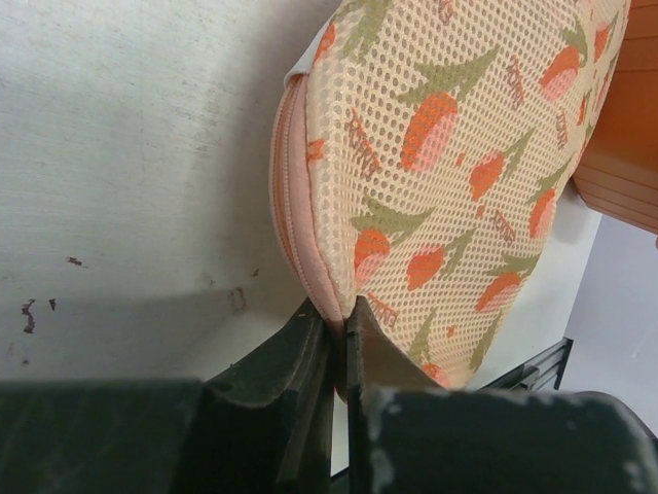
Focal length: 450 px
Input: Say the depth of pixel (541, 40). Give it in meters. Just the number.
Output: 0.17
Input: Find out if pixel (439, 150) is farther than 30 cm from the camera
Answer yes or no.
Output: No
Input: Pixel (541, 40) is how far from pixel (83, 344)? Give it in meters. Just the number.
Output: 0.19
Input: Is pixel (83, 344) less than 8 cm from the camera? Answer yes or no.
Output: No
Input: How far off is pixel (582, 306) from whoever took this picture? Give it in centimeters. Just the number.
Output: 72
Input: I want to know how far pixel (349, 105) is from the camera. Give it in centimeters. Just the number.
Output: 12
